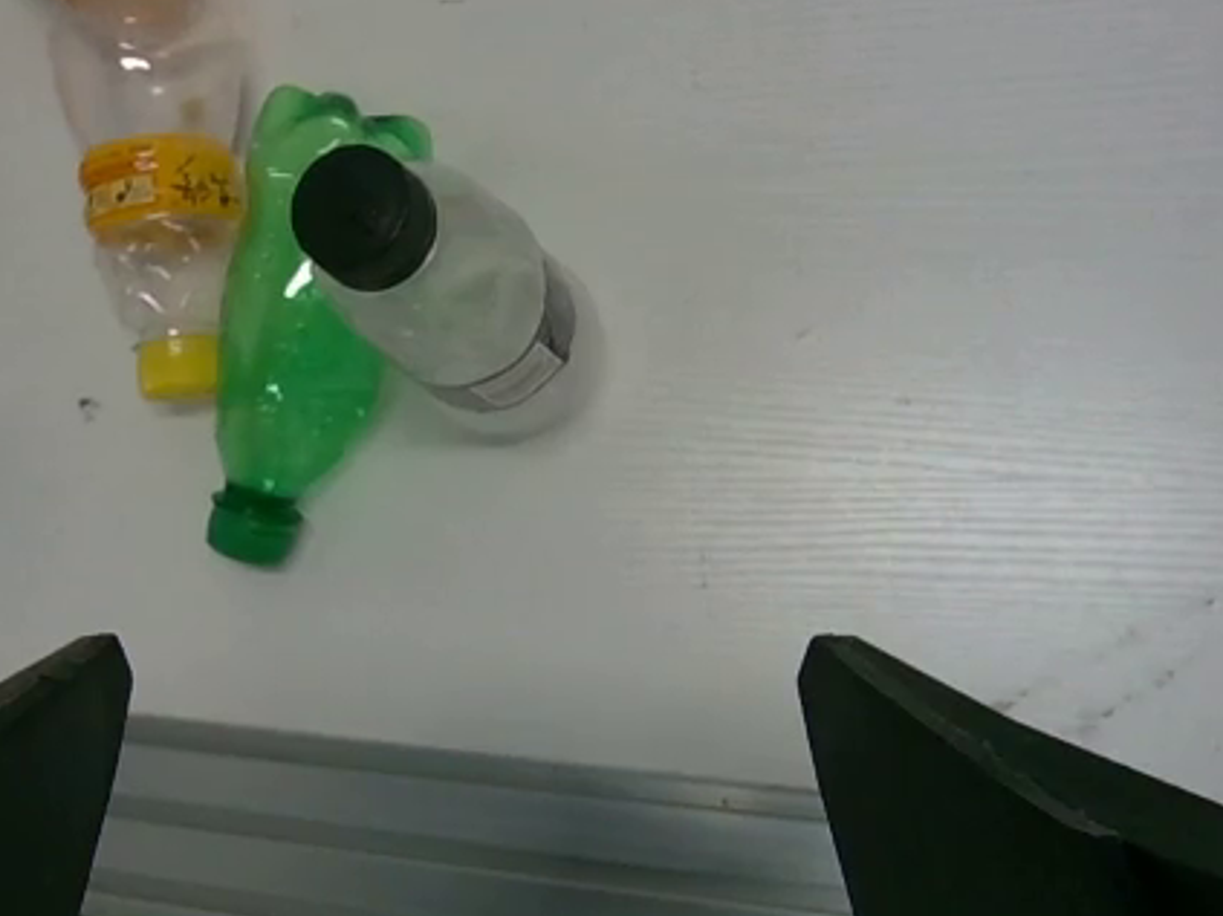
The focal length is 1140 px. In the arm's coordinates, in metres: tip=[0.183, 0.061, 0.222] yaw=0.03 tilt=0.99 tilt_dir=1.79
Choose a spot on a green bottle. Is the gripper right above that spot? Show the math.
Green bottle: at (302, 385)
Going straight down, the gripper lands at: (667, 636)
Offset right in the picture: about -0.110 m
Offset up in the picture: about 0.081 m
Picture right, in the arm's axes = (cos(yaw), sin(yaw)) = (cos(0.03), sin(0.03)) = (1.000, 0.030)
Picture up, in the arm's axes = (-sin(yaw), cos(yaw)) = (-0.030, 1.000)
Move = offset right * picture right + offset up * picture up = -0.110 * (1.000, 0.030) + 0.081 * (-0.030, 1.000) = (-0.112, 0.078) m
Goal = tip + move = (0.183, 0.061) + (-0.112, 0.078) = (0.071, 0.139) m
Distance to move = sqrt((-0.112)^2 + 0.078^2) = 0.136 m
Lined up (within 0.02 m)? 0.136 >= 0.02, so no
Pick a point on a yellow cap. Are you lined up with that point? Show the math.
Yellow cap: at (180, 359)
Going straight down, the gripper lands at: (667, 636)
Offset right in the picture: about -0.160 m
Offset up in the picture: about 0.096 m
Picture right, in the arm's axes = (cos(yaw), sin(yaw)) = (cos(0.03), sin(0.03)) = (1.000, 0.030)
Picture up, in the arm's axes = (-sin(yaw), cos(yaw)) = (-0.030, 1.000)
Move = offset right * picture right + offset up * picture up = -0.160 * (1.000, 0.030) + 0.096 * (-0.030, 1.000) = (-0.163, 0.091) m
Goal = tip + move = (0.183, 0.061) + (-0.163, 0.091) = (0.020, 0.152) m
Distance to move = sqrt((-0.163)^2 + 0.091^2) = 0.187 m
Lined up (within 0.02 m)? 0.187 >= 0.02, so no
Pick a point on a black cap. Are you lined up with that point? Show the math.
Black cap: at (359, 206)
Going straight down, the gripper lands at: (667, 636)
Offset right in the picture: about -0.046 m
Offset up in the picture: about 0.095 m
Picture right, in the arm's axes = (cos(yaw), sin(yaw)) = (cos(0.03), sin(0.03)) = (1.000, 0.030)
Picture up, in the arm's axes = (-sin(yaw), cos(yaw)) = (-0.030, 1.000)
Move = offset right * picture right + offset up * picture up = -0.046 * (1.000, 0.030) + 0.095 * (-0.030, 1.000) = (-0.049, 0.094) m
Goal = tip + move = (0.183, 0.061) + (-0.049, 0.094) = (0.134, 0.155) m
Distance to move = sqrt((-0.049)^2 + 0.094^2) = 0.106 m
Lined up (within 0.02 m)? 0.106 >= 0.02, so no
